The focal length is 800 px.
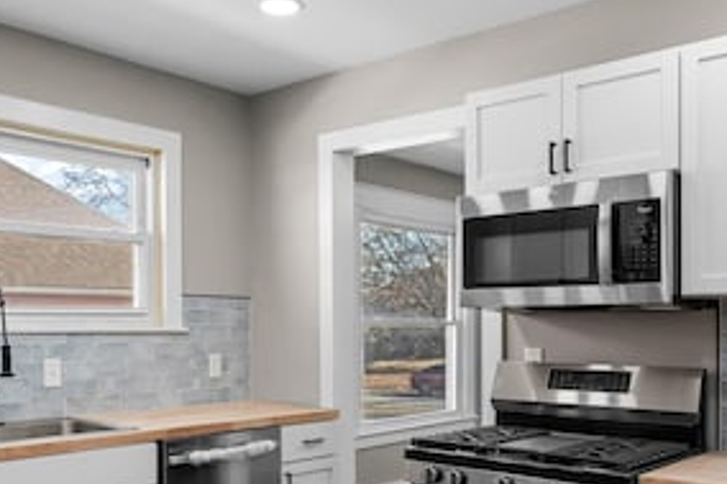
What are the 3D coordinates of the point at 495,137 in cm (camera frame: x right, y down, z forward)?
(47, -36, 292)

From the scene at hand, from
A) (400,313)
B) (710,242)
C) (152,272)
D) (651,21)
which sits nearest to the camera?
(710,242)

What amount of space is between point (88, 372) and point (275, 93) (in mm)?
1722

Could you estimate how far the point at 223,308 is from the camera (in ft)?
13.4

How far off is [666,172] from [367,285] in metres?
3.16

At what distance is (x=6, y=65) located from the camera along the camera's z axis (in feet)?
11.0

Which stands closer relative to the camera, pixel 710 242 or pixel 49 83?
pixel 710 242

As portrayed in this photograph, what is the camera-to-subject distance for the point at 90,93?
3.63 m

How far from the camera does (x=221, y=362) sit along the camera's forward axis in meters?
4.00

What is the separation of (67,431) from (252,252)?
4.64ft

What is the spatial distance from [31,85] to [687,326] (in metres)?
2.74

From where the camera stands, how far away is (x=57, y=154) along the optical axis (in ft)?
11.7

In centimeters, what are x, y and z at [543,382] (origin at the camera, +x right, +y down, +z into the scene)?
(67, 53, 297)

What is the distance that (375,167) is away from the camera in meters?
5.43

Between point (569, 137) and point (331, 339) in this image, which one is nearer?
point (569, 137)

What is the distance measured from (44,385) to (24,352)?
0.16 meters

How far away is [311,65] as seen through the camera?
3877 mm

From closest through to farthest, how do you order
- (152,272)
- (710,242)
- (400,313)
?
(710,242) < (152,272) < (400,313)

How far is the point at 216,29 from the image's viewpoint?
342cm

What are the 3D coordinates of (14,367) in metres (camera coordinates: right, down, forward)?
(-1.42, 0.51, 3.20)

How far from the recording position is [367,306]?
17.9 feet

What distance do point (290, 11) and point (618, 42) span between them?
125 cm

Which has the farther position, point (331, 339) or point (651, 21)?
point (331, 339)
